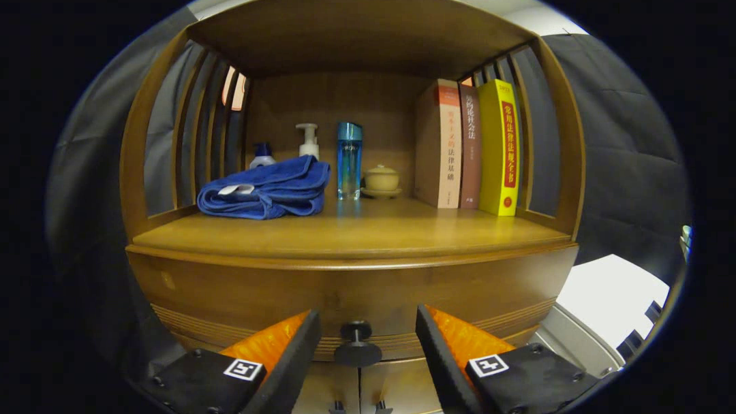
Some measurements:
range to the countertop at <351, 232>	224 millimetres.
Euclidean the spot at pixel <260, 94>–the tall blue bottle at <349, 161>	331 millimetres.
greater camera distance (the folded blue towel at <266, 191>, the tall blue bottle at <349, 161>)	The tall blue bottle.
